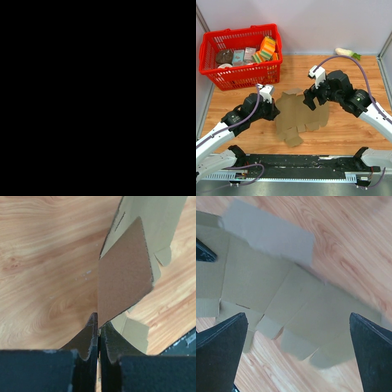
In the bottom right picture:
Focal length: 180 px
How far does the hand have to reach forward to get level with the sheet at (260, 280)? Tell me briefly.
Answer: About 4.9 inches along the axis.
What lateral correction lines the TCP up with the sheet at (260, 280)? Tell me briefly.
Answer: I'd say 2.2 inches left.
